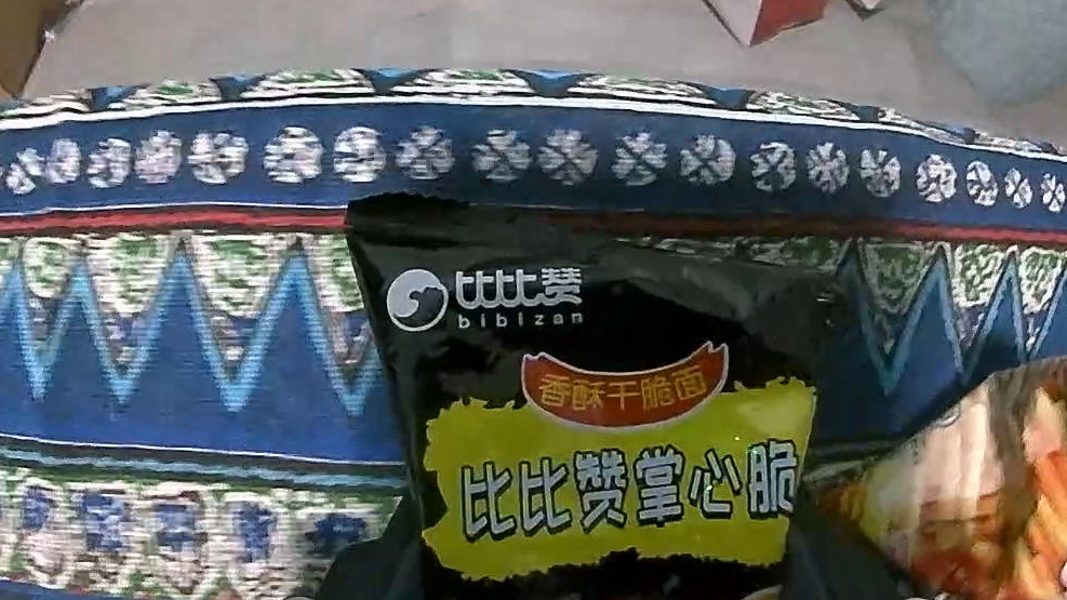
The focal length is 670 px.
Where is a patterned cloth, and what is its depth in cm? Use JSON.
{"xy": [123, 411], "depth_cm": 10.9}
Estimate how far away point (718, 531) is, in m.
0.099
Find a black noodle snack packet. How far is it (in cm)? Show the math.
Location: (604, 405)
Opposite edges: (416, 491), (803, 455)
Size in pixels = √((803 - 416)² + (491 - 455)²) = 389 px
Real size ≈ 6.1 cm
Distance from the camera = focal length × real size / size in pixels = 670 × 6.1 / 389 = 10.5 cm
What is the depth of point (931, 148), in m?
0.143
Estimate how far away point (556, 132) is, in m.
0.129
